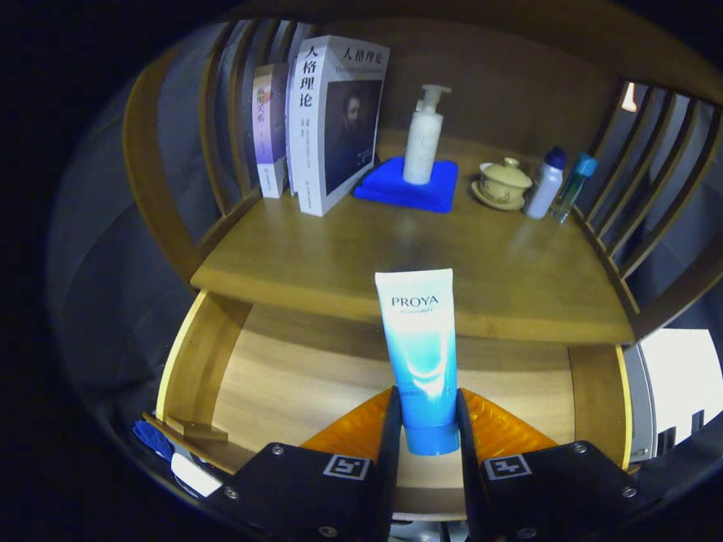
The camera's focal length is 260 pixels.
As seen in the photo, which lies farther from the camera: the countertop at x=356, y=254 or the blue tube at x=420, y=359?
The countertop
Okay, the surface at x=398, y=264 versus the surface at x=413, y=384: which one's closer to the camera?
The surface at x=413, y=384
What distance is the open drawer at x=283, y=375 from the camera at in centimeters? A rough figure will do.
Approximately 30 cm
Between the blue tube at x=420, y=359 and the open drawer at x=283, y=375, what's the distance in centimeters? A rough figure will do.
Approximately 25 cm
